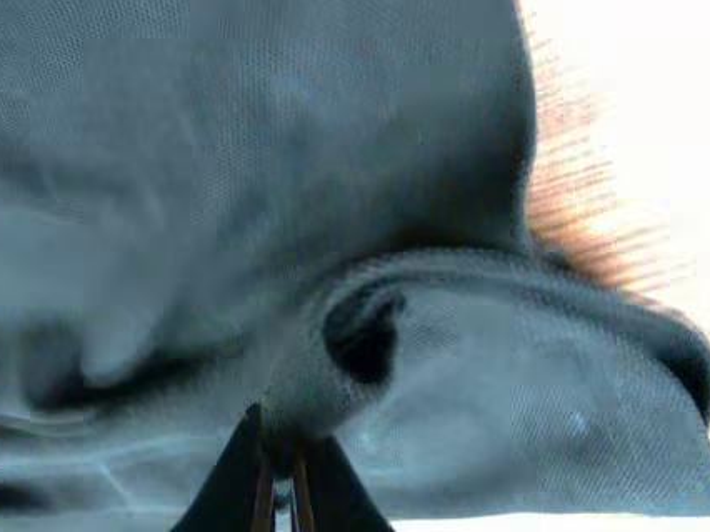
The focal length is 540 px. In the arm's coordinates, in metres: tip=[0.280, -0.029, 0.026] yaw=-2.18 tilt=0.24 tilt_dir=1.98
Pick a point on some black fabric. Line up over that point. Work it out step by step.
Black fabric: at (430, 349)
Where the gripper would land: (309, 311)
Gap right in the image ~ 0.028 m
Gap up in the image ~ -0.006 m
Image right, in the arm's axes = (cos(yaw), sin(yaw)) = (cos(-2.18), sin(-2.18)) = (-0.572, -0.820)
Image up, in the arm's axes = (-sin(yaw), cos(yaw)) = (0.820, -0.572)
Move = gap right * image right + gap up * image up = 0.028 * (-0.572, -0.820) + (-0.006) * (0.820, -0.572) = (-0.021, -0.020) m
Target = tip + move = (0.280, -0.029) + (-0.021, -0.020) = (0.259, -0.049) m
Distance to move = sqrt((-0.021)**2 + (-0.020)**2) = 0.029 m
Lined up before moving (within 0.02 m)? 0.029 >= 0.02, so no
